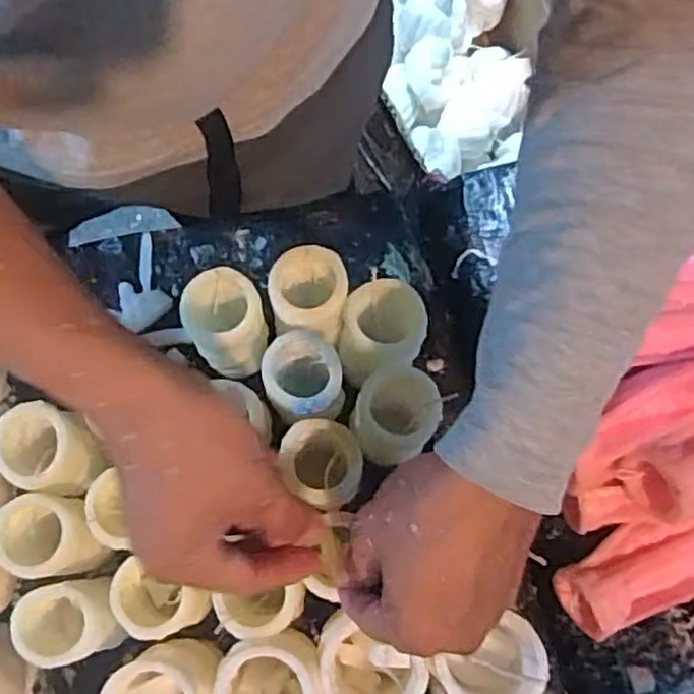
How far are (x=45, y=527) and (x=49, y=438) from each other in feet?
0.227

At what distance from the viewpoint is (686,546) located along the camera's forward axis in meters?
0.490

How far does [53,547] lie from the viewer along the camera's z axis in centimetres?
39.8

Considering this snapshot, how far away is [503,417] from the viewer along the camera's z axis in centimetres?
29.9

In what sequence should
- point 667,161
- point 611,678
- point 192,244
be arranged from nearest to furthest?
point 667,161 < point 611,678 < point 192,244

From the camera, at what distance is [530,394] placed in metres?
0.301

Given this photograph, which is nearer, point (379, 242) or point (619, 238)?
point (619, 238)

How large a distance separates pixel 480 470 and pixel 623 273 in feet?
0.333

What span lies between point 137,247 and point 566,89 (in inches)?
13.91

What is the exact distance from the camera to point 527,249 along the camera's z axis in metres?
0.324

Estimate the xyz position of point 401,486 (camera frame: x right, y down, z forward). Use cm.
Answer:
(2.5, 6.5, 32.0)

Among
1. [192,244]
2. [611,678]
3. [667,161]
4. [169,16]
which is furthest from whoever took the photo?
[192,244]

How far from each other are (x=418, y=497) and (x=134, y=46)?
21.8 centimetres

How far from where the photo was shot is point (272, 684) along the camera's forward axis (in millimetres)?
419

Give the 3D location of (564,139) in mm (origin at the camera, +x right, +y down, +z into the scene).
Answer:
(93, -88, 319)

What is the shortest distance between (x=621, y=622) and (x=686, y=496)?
104mm

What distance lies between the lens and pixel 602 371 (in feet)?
0.994

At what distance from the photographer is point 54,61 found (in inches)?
10.75

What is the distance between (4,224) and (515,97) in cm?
61.9

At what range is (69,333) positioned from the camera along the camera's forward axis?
29.0 cm

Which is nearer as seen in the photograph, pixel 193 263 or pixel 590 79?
pixel 590 79

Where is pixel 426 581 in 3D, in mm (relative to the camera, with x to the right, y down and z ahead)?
(35, 104, 303)

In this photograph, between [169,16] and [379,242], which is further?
[379,242]
